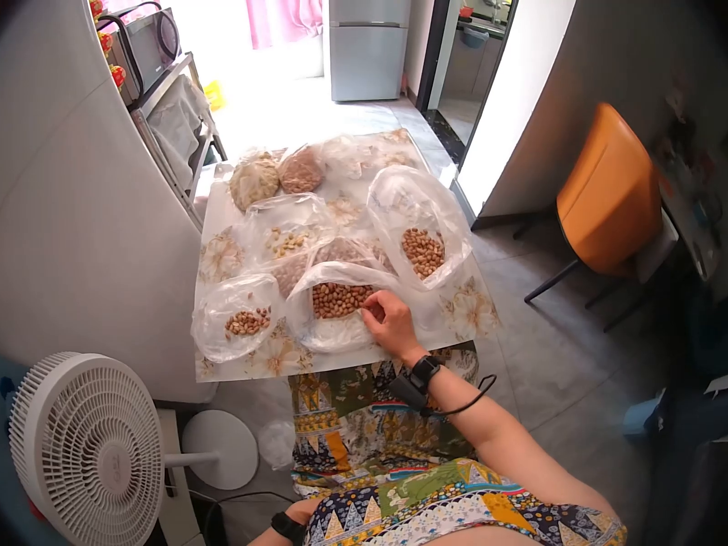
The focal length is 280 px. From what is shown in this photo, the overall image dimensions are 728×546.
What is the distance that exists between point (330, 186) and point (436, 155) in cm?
119.2

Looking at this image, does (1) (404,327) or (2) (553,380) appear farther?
(2) (553,380)

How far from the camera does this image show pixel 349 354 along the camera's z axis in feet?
1.583

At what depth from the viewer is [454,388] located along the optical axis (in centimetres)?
39.7

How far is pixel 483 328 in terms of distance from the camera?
1.701 ft

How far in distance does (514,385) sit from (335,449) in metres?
0.855

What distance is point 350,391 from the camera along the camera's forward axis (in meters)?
0.534

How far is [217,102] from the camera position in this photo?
5.685 ft

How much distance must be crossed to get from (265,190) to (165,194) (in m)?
0.249

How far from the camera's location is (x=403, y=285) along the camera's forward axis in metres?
0.514

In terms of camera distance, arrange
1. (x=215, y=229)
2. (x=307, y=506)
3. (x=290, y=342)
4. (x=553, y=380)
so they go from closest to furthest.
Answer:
(x=307, y=506) < (x=290, y=342) < (x=215, y=229) < (x=553, y=380)

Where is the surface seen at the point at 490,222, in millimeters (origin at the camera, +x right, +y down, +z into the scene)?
(614, -241, 1241)

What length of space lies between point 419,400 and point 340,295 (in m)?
0.236

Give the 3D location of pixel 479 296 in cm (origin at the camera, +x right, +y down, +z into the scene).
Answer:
(24.1, 4.9, 54.7)

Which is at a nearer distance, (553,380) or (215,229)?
(215,229)

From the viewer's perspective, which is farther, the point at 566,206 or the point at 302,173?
the point at 566,206

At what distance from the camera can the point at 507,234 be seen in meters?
1.301

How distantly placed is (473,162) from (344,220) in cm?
85.2

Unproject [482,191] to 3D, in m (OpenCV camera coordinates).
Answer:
(0.534, -0.366, 1.140)

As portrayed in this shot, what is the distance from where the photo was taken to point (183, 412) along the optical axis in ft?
2.520

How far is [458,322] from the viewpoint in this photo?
0.523 metres

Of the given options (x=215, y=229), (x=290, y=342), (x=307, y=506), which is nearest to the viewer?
(x=307, y=506)

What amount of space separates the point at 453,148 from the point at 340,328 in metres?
1.572
